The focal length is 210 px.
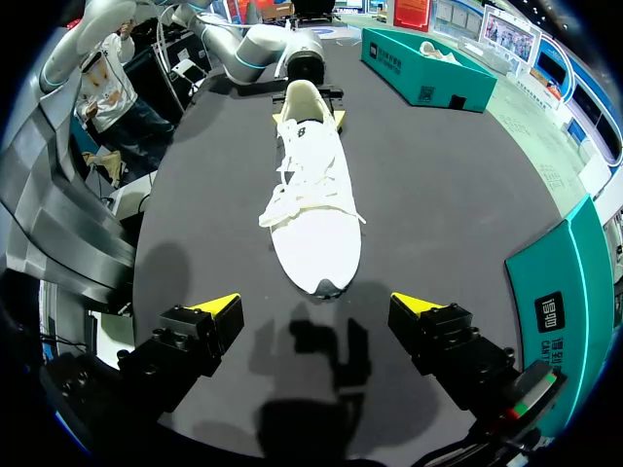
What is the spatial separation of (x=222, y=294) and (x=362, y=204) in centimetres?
22.6

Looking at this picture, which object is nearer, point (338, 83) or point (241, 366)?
point (241, 366)

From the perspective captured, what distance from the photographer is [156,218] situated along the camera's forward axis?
0.988 ft

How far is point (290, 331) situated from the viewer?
21.3 centimetres

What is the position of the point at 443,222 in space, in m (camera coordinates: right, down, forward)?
(0.188, -0.002, 0.262)

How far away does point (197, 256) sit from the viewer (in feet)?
0.862

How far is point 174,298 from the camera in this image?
0.766ft

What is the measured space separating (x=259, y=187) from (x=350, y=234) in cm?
17.6

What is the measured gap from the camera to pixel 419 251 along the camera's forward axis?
0.808 ft

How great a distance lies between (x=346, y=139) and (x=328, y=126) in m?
0.115

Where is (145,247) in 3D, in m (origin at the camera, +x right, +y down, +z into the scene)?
(-0.304, 0.043, 0.274)

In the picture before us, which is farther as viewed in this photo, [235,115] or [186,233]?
[235,115]

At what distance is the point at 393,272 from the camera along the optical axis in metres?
0.236

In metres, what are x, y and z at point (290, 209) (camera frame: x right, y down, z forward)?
(-0.025, -0.014, 0.204)

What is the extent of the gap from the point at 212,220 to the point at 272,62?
1.368ft

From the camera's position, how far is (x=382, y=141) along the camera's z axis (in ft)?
1.129

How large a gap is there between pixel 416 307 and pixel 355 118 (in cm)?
39.3

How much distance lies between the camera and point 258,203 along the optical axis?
296 millimetres

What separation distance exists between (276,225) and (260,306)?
0.102m

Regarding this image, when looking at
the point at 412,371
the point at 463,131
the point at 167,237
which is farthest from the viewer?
the point at 463,131

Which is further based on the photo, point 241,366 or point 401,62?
point 401,62

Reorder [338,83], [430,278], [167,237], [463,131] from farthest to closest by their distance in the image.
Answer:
[338,83] > [463,131] > [167,237] > [430,278]

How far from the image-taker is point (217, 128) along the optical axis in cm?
40.5
